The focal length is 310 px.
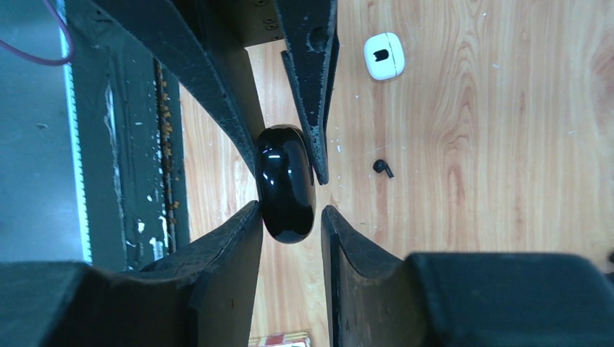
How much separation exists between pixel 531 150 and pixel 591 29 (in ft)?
0.517

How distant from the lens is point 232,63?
0.433ft

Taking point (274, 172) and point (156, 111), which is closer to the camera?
point (274, 172)

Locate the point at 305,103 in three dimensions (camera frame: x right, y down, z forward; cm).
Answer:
(0.1, -2.7, 12.5)

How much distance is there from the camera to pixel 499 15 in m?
0.380

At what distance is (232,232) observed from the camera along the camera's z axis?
104 mm

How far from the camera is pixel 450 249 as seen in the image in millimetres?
411

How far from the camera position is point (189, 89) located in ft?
0.388

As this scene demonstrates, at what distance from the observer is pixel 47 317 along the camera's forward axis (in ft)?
0.100

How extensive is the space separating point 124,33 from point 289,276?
40.0 centimetres

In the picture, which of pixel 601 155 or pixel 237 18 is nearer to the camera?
pixel 237 18

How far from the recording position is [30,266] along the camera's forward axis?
0.034m

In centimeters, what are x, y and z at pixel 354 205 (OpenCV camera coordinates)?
(6.8, 4.5, 41.6)

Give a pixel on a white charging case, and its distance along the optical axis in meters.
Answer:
[384,55], 0.372 meters

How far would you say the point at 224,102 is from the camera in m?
0.124

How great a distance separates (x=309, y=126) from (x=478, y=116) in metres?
0.344

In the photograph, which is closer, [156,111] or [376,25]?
[376,25]

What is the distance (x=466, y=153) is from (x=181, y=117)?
381mm
